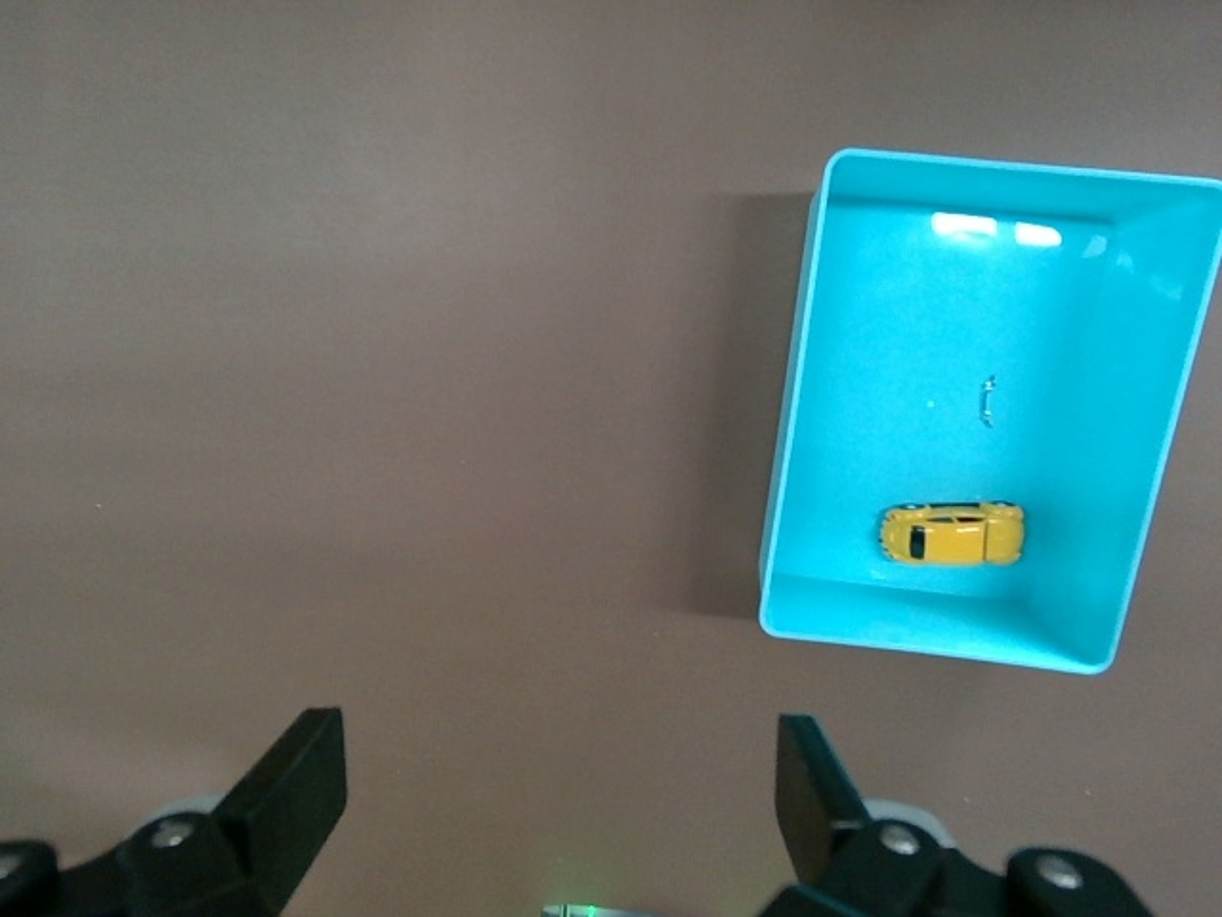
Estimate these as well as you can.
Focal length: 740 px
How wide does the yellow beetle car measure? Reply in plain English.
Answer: Something like 4.5 cm.
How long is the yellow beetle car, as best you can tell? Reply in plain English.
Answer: About 10.6 cm, I think.
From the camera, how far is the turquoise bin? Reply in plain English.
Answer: Looks like 54.9 cm.
